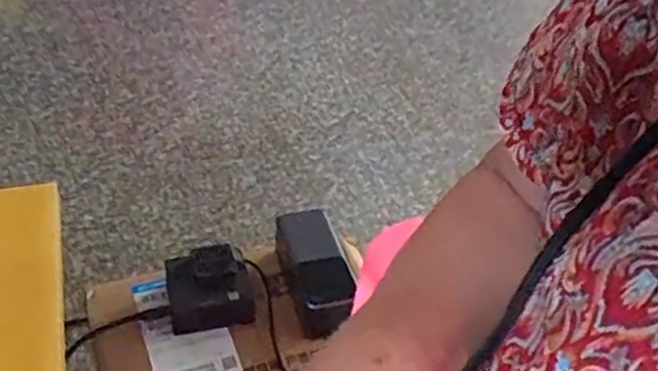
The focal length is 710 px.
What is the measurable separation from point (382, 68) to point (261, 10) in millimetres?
377

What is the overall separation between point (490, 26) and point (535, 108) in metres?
1.445

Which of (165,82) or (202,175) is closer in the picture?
(202,175)

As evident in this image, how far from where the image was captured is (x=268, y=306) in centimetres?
67.5

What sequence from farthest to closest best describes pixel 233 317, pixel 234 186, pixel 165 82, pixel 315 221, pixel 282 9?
pixel 282 9 > pixel 165 82 > pixel 234 186 > pixel 315 221 > pixel 233 317

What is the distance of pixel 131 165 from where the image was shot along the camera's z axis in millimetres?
1253

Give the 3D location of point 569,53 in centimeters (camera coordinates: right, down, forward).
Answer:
(9.6, -5.2, 28.0)

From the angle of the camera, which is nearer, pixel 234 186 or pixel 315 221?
pixel 315 221

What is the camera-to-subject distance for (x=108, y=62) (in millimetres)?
1494

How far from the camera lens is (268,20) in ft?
5.445

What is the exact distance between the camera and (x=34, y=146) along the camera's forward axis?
1.275m

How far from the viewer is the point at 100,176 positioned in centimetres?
123.0

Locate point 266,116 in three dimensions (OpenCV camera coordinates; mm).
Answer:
(-120, -131, 1344)

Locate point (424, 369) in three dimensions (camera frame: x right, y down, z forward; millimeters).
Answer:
(38, 73, 279)

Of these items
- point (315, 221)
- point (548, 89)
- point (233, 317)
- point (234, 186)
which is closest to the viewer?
point (548, 89)

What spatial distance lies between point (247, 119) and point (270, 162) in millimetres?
121

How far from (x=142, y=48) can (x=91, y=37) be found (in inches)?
5.50

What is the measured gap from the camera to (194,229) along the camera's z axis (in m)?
1.130

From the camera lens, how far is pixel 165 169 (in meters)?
1.248

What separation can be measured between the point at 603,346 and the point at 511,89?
14.8 centimetres

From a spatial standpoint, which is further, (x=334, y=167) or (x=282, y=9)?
(x=282, y=9)

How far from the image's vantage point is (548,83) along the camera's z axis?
302mm

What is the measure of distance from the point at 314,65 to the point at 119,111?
0.407 m
